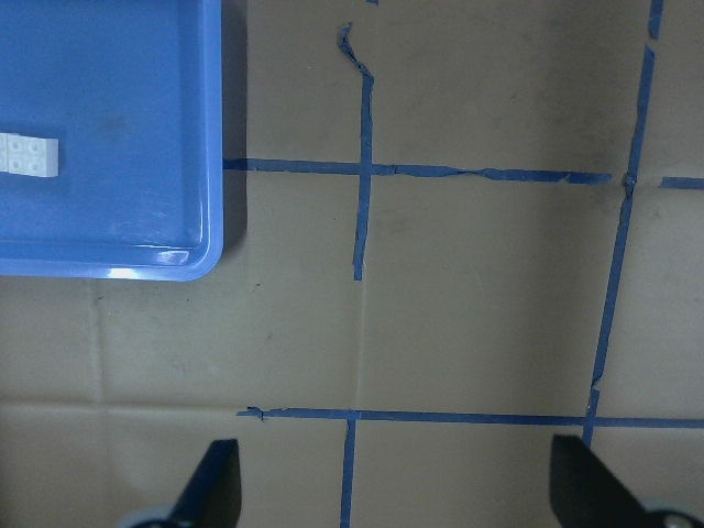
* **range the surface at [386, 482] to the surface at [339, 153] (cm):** 33.1
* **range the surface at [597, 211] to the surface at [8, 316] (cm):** 55.0
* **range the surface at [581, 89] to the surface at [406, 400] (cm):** 32.3
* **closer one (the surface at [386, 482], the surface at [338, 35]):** surface at [338, 35]
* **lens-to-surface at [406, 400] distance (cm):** 50.1
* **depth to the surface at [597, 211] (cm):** 46.0
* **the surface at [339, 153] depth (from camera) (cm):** 44.5
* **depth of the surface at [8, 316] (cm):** 47.4
